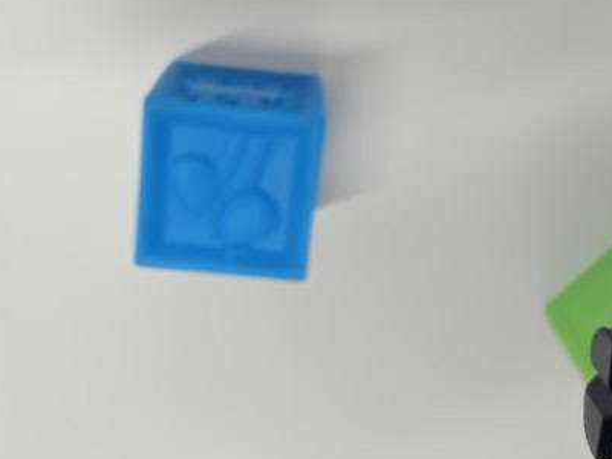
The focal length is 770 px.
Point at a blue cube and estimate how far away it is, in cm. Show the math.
Pixel: (233, 136)
Edge pixels: (142, 161), (317, 177)
Size in pixels = √((317 − 142)² + (177 − 161)²) = 176 px
True size ≈ 5.2 cm
Distance from the camera = focal length × true size ÷ size in pixels = 770 × 5.2 ÷ 176 = 22.8 cm
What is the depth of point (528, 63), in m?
0.270
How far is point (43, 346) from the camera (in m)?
0.306
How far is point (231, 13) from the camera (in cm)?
26.6
